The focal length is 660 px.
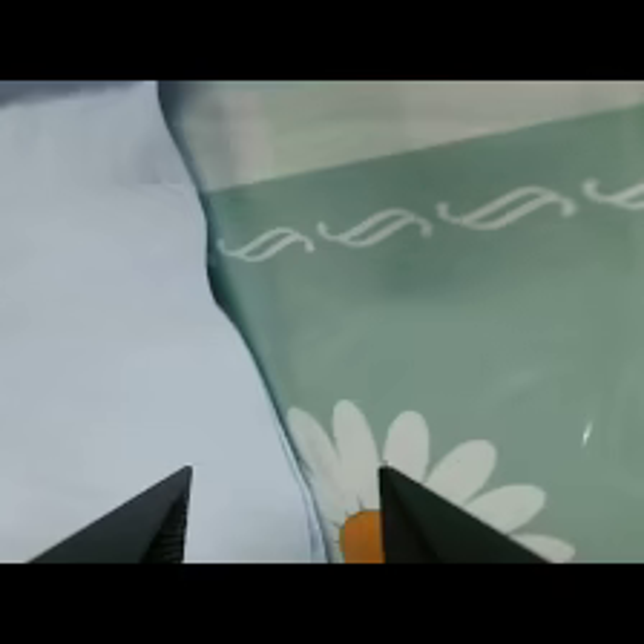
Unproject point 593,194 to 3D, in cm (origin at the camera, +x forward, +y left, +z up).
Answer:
(16.3, -7.8, 4.1)

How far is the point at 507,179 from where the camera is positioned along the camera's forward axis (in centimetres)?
17.1

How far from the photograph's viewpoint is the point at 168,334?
0.797 feet

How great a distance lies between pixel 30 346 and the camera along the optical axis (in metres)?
0.280

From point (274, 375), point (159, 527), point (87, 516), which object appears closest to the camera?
point (159, 527)

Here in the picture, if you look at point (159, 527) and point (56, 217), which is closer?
point (159, 527)

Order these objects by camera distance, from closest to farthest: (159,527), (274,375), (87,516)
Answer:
(159,527), (274,375), (87,516)

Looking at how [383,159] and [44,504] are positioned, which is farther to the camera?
[44,504]

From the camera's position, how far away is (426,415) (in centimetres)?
20.7

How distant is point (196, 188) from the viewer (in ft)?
0.697

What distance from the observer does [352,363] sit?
21.2 cm

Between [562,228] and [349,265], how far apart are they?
0.060m

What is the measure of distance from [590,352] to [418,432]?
57 millimetres

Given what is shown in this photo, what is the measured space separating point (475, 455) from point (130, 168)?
14.6cm

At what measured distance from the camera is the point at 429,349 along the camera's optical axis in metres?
0.199

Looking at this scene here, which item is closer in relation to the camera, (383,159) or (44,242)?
(383,159)

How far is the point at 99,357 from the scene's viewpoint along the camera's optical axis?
26.4 centimetres

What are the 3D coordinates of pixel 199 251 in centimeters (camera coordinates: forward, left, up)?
(22.2, 2.7, 3.6)

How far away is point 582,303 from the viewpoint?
17.5cm

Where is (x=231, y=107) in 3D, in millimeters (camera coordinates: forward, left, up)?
(196, 14, 74)

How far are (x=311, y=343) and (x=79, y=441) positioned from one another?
5.20 inches
